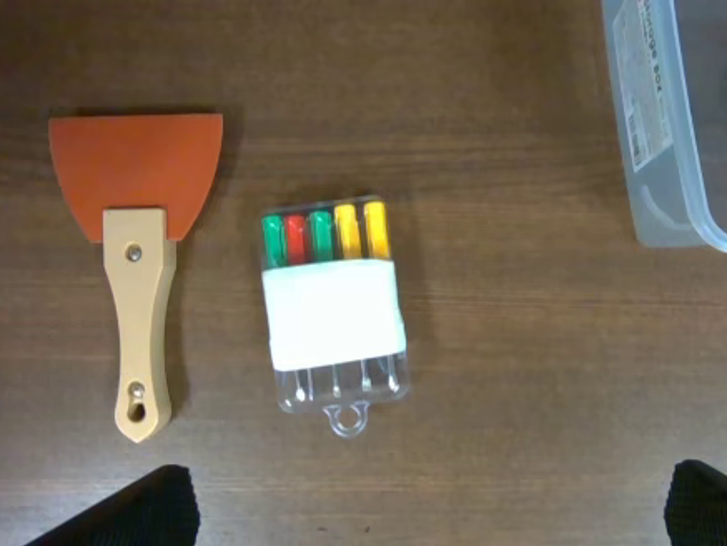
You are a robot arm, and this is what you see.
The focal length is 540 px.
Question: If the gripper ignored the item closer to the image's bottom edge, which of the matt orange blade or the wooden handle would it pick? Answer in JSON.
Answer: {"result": "the matt orange blade"}

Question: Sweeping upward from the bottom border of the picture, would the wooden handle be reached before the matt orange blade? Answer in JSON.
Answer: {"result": "yes"}

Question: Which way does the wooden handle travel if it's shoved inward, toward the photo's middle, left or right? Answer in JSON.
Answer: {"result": "right"}

